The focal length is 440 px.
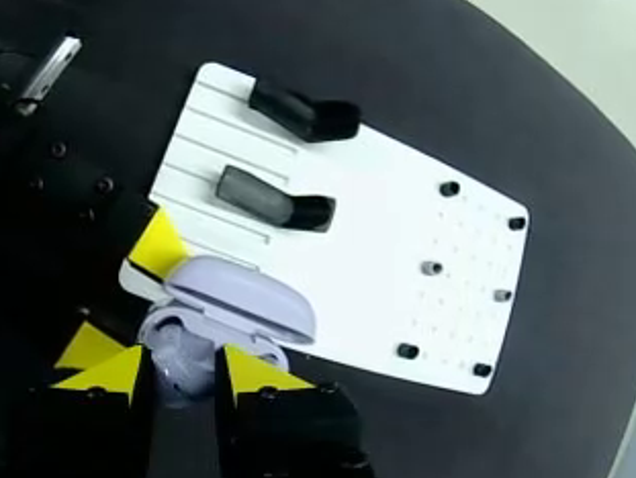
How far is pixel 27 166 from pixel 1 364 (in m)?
0.165

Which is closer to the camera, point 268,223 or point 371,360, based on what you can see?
point 268,223

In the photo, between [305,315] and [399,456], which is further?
[399,456]

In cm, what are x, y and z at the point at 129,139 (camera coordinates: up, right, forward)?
(6.1, -11.4, 24.3)

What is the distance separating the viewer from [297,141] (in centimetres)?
27.8

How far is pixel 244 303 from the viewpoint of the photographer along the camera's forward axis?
0.123m

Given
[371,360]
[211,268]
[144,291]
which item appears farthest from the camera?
[371,360]

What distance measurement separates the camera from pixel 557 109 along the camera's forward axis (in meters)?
0.389

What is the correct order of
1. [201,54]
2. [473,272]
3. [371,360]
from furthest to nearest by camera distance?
[473,272] → [371,360] → [201,54]

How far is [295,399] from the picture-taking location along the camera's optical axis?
0.099 m

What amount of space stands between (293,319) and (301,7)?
257 mm

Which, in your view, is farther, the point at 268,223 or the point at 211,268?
the point at 268,223

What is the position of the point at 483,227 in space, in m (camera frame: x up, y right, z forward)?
(0.006, 0.134, 0.330)

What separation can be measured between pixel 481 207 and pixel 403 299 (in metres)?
0.101

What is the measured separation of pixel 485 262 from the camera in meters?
0.328

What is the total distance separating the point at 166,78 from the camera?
0.254 m

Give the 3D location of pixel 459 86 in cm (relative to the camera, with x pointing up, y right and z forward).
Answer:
(12.3, 12.6, 34.0)

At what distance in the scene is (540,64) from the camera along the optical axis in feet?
1.279

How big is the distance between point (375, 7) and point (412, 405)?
309mm

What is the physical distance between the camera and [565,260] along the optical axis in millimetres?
372

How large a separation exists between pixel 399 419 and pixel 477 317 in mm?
96

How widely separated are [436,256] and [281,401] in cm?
23.6

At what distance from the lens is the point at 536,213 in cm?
36.1
